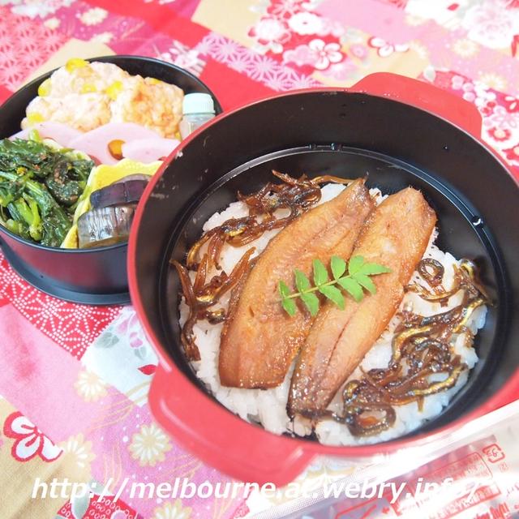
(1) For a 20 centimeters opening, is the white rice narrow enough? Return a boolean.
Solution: True
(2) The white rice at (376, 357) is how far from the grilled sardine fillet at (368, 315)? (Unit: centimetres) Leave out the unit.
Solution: 1.7
